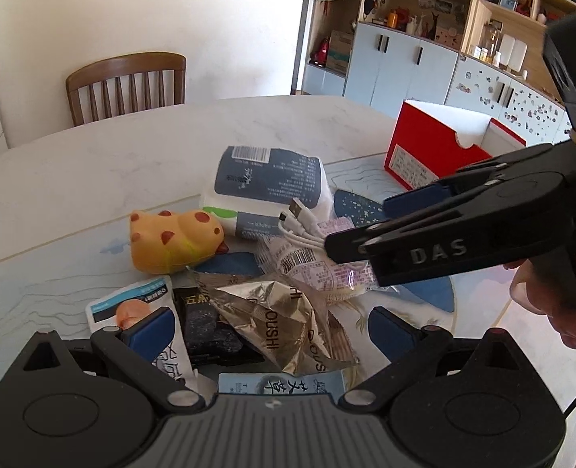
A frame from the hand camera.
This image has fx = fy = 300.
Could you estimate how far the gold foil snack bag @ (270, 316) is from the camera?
about 13.8 centimetres
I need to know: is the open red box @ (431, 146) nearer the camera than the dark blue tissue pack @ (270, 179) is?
nope
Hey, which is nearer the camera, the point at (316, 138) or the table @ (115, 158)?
the table @ (115, 158)
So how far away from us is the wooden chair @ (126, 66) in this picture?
about 82.6 centimetres
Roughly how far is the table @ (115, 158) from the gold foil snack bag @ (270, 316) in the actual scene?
about 34.2 centimetres
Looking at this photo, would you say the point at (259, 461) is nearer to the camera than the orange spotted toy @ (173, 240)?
yep
